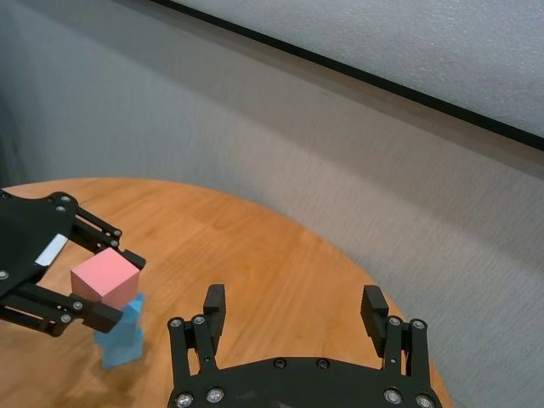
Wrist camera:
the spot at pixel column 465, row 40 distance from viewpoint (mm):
342
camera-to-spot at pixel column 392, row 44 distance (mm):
383
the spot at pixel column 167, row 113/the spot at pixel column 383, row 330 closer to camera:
spot at pixel column 383, row 330
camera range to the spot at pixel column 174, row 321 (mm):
141
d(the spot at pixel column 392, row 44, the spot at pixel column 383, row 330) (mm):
353
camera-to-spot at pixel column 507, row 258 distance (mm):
394
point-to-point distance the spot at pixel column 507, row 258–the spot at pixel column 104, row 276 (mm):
427
